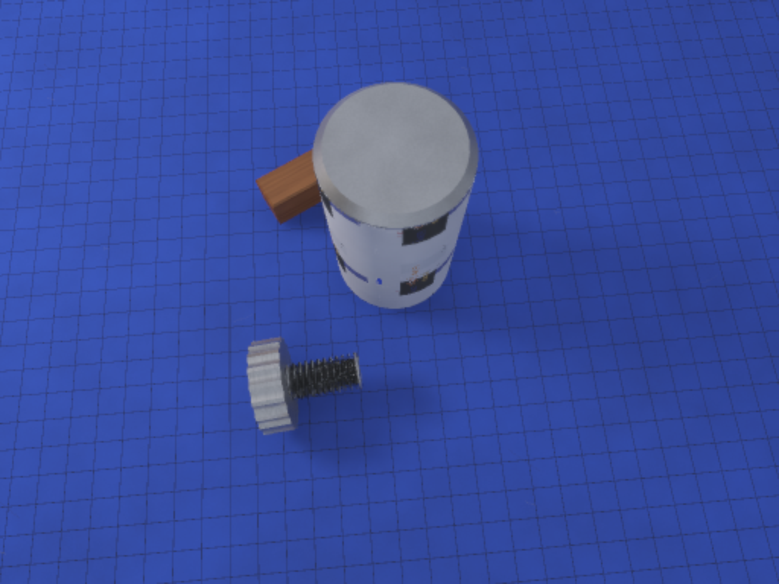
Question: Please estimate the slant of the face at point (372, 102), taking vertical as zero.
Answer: 90°.

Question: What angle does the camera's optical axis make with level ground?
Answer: 73°.

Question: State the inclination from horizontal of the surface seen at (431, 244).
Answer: 90°.

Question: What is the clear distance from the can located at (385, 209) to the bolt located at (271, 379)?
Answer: 1.3 inches.

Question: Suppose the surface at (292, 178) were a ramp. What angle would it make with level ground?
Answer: 0°.

